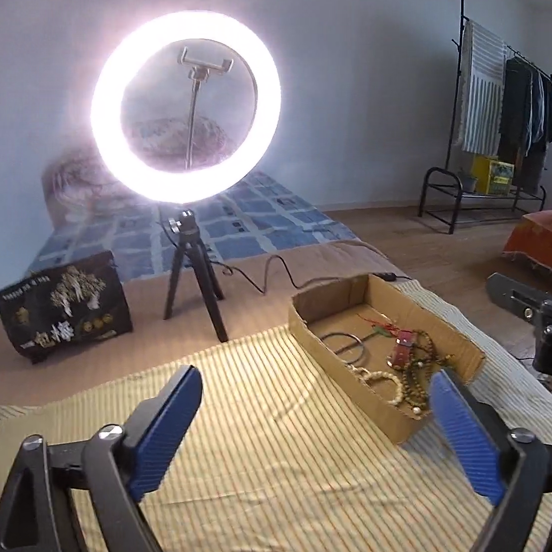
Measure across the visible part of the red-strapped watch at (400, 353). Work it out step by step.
Real size ≈ 5.6 cm
Edges: (395, 369), (409, 330)
Size in pixels = √((409 - 395)² + (369 - 330)²) = 41 px
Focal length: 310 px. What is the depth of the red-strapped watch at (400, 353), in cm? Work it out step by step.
Depth = focal length · real size / size in pixels = 310 · 5.6 / 41 = 42.3 cm
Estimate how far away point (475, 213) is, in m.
2.273
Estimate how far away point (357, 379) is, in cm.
33.4
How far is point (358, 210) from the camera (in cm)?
209.2
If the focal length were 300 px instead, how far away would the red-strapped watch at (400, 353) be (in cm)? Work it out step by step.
Depth = focal length · real size / size in pixels = 300 · 5.6 / 41 = 41.0 cm
